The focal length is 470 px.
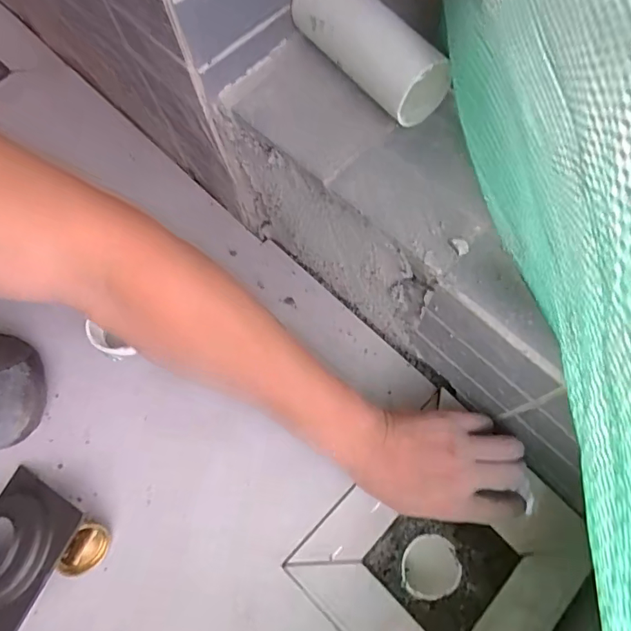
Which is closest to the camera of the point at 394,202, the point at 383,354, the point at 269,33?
the point at 394,202

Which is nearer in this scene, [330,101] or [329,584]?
[330,101]

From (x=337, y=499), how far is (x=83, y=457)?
0.24 meters

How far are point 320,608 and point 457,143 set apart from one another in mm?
388

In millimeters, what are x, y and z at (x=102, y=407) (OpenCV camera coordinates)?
(-201, 86, 468)

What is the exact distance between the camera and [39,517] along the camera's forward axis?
412 millimetres

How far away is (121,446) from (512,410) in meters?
0.35

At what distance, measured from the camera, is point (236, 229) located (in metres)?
0.53

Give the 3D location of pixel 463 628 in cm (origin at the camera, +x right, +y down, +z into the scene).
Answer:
(12.6, 26.4, 40.5)

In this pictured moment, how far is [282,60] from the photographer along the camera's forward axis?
35.7cm

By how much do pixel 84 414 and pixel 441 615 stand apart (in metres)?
0.37

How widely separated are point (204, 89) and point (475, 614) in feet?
1.55

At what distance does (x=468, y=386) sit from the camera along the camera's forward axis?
1.307 feet

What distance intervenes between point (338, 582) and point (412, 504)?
107 millimetres

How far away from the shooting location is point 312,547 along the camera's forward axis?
421mm

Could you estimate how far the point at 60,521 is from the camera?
1.339 feet

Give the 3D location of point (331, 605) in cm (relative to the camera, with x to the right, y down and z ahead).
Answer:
(1.5, 24.1, 40.6)

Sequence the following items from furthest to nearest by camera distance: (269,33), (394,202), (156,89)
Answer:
(156,89)
(269,33)
(394,202)

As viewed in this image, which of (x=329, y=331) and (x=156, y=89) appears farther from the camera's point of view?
(x=329, y=331)

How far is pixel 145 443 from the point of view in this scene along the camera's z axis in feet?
1.48

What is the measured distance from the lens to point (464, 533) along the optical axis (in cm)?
43.2

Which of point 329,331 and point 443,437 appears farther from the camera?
point 329,331

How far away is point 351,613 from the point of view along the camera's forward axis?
40.4 cm
